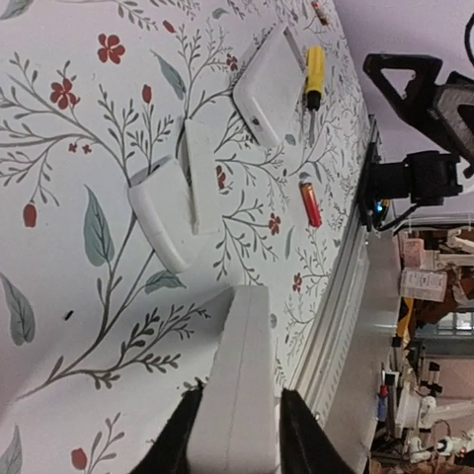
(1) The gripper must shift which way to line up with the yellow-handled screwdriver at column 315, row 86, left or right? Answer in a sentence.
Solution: In this image, the yellow-handled screwdriver at column 315, row 86 sits on the gripper's right.
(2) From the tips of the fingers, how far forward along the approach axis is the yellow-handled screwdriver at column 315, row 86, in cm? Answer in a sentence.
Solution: The along-axis distance from the fingertips to the yellow-handled screwdriver at column 315, row 86 works out to 29.2 cm.
